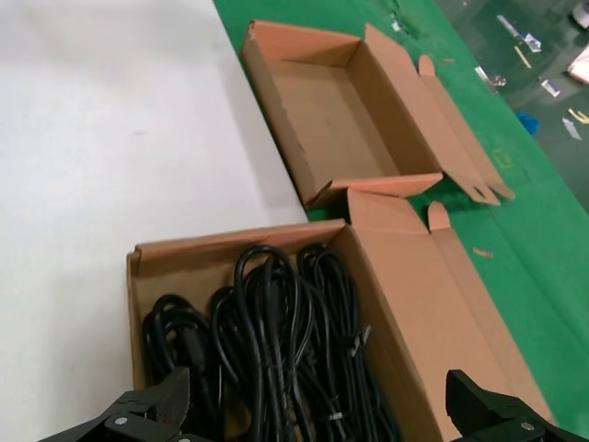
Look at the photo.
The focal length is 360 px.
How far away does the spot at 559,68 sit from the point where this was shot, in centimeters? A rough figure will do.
I'd estimate 319 centimeters.
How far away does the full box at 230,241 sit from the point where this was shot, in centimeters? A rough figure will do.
I'd estimate 27 centimeters.
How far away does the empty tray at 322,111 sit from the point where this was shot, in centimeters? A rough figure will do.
I'd estimate 49 centimeters.
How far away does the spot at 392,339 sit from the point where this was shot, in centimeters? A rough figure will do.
I'd estimate 30 centimeters.
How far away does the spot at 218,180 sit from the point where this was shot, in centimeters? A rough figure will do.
I'd estimate 36 centimeters.
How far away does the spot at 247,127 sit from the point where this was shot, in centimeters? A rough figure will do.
I'd estimate 41 centimeters.
